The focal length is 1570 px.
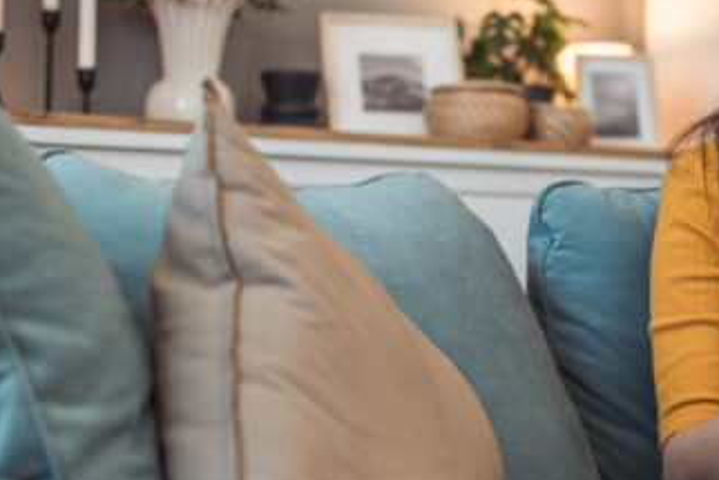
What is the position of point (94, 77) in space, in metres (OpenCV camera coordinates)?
(-0.50, -0.31, 3.05)

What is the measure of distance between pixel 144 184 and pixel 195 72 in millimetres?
1770

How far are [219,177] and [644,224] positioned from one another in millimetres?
680

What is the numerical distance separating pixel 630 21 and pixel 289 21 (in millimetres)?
900

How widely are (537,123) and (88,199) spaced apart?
6.85 feet

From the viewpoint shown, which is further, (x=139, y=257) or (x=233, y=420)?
(x=139, y=257)

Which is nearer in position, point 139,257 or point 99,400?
point 99,400

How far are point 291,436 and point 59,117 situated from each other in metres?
1.85

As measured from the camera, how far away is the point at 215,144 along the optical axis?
1.03 metres

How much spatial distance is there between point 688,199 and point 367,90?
192cm

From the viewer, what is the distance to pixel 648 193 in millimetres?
1669

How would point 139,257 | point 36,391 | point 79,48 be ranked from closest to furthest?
point 36,391 → point 139,257 → point 79,48

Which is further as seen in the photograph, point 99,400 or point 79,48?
point 79,48

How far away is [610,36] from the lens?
380 centimetres

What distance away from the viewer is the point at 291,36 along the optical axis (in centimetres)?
339

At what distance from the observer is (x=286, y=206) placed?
104 cm

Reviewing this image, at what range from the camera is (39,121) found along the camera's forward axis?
266 cm

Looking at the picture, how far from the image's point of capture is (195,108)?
3.00 metres

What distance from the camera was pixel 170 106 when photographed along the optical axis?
299cm

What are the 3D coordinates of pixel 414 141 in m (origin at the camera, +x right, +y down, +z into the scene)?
(0.10, -0.19, 2.98)

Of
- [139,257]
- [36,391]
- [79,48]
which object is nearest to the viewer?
[36,391]

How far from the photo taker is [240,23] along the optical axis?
332 centimetres

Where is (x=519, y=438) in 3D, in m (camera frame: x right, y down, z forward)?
(0.14, 0.17, 1.34)
